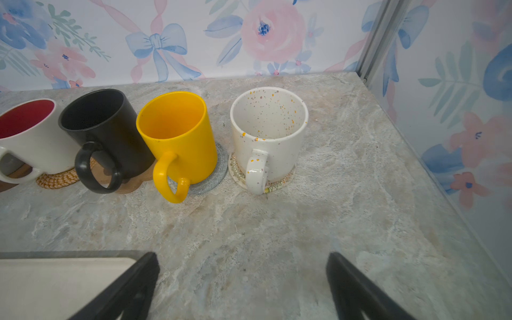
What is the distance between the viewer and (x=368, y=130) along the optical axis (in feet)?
1.040

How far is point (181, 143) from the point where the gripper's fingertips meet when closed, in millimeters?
136

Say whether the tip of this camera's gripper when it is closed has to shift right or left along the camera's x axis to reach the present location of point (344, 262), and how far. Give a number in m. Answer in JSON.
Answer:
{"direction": "right", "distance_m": 0.047}

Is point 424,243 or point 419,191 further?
point 419,191

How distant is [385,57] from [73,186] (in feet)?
2.167

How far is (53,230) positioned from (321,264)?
354 mm

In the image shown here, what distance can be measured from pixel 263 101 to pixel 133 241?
0.241 metres

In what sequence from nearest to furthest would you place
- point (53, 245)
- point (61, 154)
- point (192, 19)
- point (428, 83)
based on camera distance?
point (53, 245)
point (61, 154)
point (428, 83)
point (192, 19)

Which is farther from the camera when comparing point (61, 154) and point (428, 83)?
point (428, 83)

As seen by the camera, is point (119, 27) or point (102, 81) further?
point (102, 81)

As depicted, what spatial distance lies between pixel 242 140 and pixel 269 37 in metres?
0.340

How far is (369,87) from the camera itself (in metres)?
0.459

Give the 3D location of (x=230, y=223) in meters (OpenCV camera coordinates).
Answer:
(-0.016, 0.079, 0.238)

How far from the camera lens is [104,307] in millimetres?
61

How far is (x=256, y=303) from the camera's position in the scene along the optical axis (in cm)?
18.7

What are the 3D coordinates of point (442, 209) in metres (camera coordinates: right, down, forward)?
(0.258, 0.060, 0.230)

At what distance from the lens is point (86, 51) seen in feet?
1.437

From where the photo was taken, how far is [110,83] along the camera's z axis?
1.631ft

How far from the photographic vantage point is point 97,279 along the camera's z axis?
205mm

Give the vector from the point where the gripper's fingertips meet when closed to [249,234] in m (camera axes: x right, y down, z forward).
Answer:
(0.009, 0.038, 0.134)

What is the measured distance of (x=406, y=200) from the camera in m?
0.239

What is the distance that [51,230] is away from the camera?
247 millimetres

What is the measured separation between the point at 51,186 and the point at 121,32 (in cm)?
34.0

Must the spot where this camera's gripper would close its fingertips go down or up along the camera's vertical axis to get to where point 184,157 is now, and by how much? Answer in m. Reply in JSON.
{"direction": "up", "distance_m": 0.053}

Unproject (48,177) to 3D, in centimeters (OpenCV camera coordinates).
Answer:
(-32.2, 2.6, 29.8)

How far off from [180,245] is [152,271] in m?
0.148

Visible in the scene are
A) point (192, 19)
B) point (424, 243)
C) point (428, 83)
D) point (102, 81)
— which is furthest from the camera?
point (102, 81)
